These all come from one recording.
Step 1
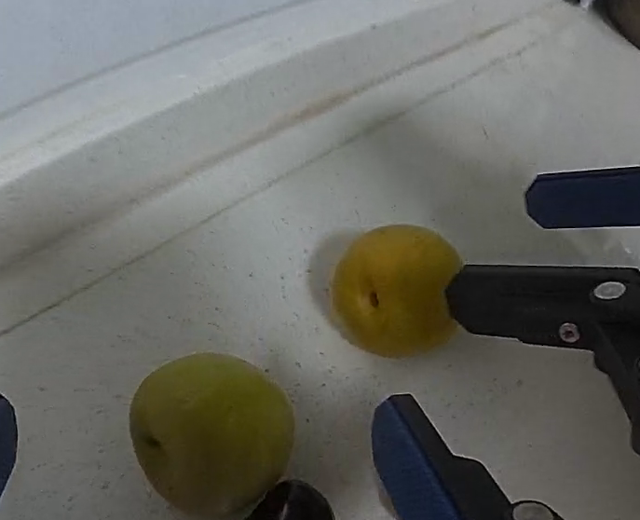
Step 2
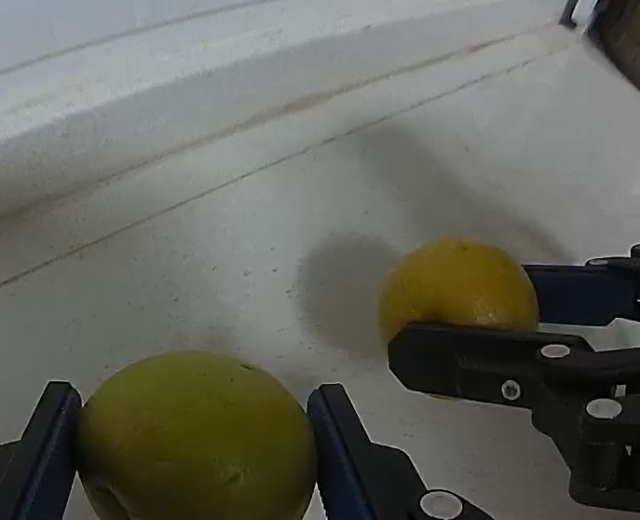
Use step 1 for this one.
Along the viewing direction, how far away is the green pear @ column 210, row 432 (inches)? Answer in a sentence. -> It's about 5.6 in away.
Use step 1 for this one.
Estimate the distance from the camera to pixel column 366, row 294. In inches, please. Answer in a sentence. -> The camera is 7.6 in from pixel column 366, row 294.
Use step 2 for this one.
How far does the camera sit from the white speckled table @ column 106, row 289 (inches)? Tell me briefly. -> About 8.1 in from the camera.
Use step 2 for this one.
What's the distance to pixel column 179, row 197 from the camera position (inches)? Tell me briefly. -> 9.6 in.
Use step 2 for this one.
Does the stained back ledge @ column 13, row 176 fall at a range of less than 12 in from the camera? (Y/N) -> Y
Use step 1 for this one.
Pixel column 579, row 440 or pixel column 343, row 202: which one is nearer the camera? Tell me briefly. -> Pixel column 579, row 440, it seems.
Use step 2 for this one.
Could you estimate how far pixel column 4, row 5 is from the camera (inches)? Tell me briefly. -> 6.3 in from the camera.
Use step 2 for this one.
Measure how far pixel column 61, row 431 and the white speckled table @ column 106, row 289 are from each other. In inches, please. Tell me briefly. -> 4.9 in
